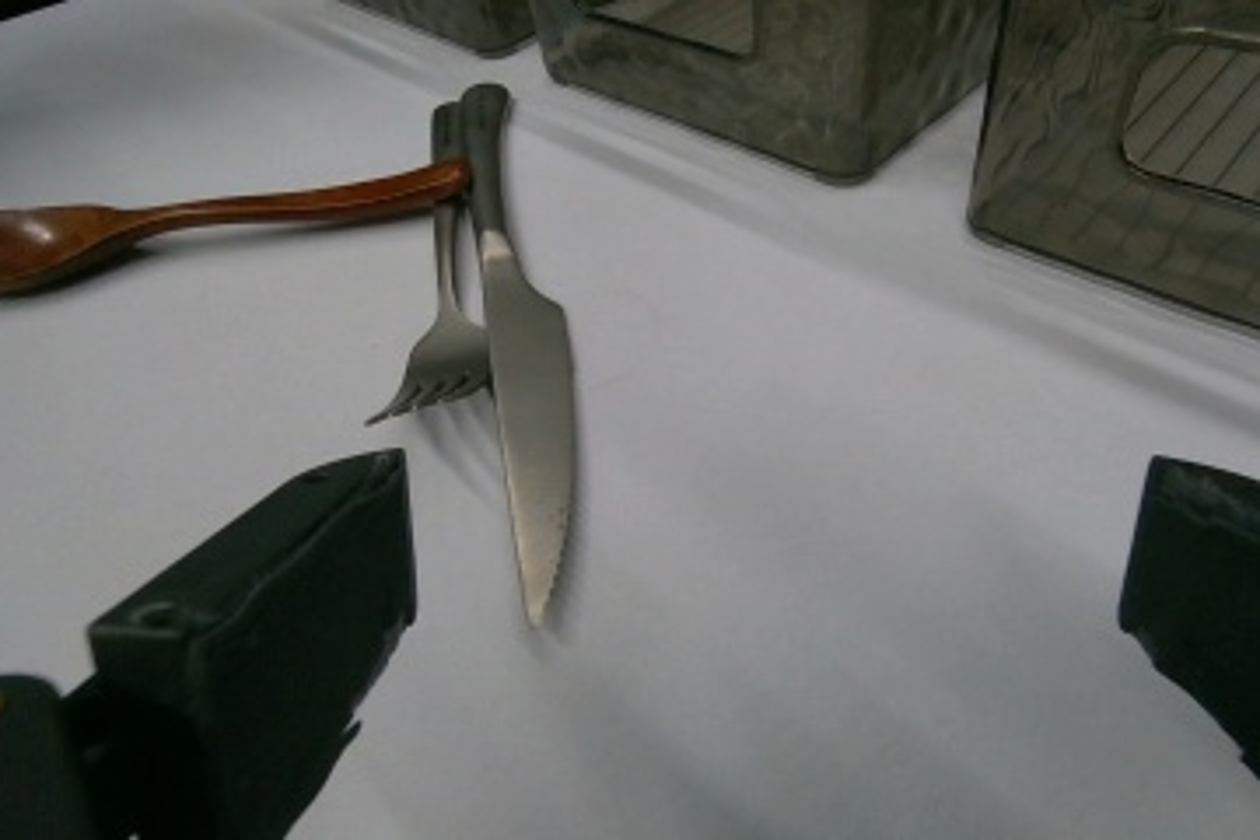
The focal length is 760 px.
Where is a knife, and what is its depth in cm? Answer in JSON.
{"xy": [533, 376], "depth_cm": 18.9}
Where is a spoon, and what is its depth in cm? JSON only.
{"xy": [15, 250], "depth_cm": 23.5}
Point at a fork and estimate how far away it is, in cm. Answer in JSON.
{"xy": [446, 376], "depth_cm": 19.3}
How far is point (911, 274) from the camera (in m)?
0.202
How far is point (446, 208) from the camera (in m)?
0.242
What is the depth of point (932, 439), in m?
0.166
